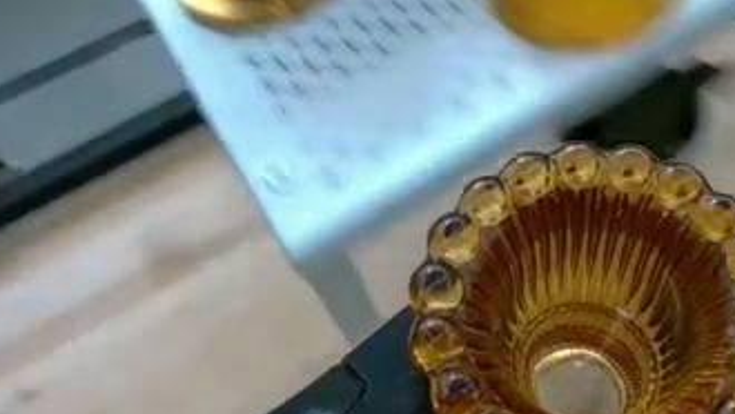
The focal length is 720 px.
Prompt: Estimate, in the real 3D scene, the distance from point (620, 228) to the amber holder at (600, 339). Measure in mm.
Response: 17 millimeters.

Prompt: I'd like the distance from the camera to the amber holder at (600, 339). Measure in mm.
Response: 91 millimeters.

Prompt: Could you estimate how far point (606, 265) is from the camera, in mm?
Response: 86 millimeters.

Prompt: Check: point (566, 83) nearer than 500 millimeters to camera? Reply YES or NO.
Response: YES.

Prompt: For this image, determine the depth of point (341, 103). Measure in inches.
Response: 10.1 inches.

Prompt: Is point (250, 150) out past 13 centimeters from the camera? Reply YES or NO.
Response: YES.

